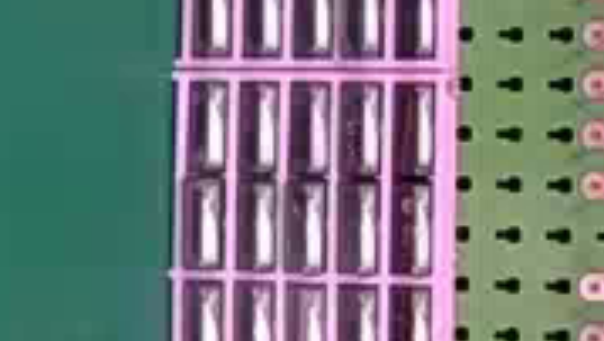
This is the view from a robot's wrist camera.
Depth of the spot at pixel 312,177 from the viewer?
Options: 94.2 cm | 59.6 cm
=> 59.6 cm
Is the gap between the camera and the spot at pixel 102,200 smaller than 24 cm?
Options: No | Yes
=> No
Could you figure out which of the spot at pixel 423,75 and the spot at pixel 534,173 is farther away?
Options: the spot at pixel 423,75 | the spot at pixel 534,173
=> the spot at pixel 534,173
the depth at the spot at pixel 514,322?
Options: 33.6 cm | 70.0 cm
=> 70.0 cm
The spot at pixel 406,160 from the spot at pixel 514,322, distance?
Options: 12.8 cm | 23.6 cm
=> 23.6 cm
